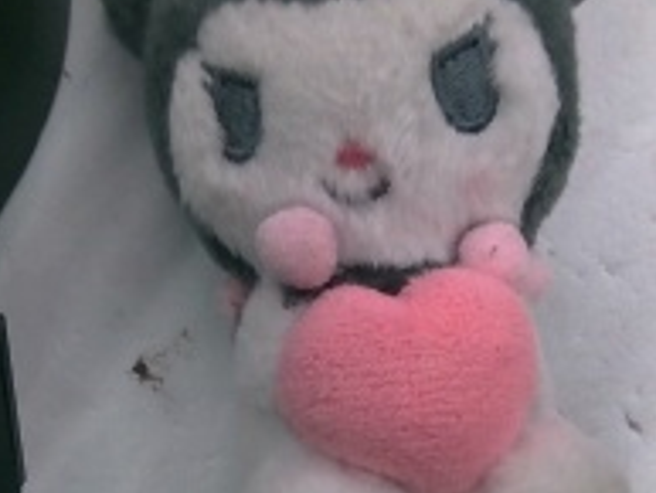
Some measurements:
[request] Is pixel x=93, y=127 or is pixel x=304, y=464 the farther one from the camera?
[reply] Pixel x=93, y=127
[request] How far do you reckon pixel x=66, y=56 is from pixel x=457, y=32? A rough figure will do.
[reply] 8 centimetres
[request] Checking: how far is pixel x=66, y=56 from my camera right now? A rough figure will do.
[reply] 14 centimetres
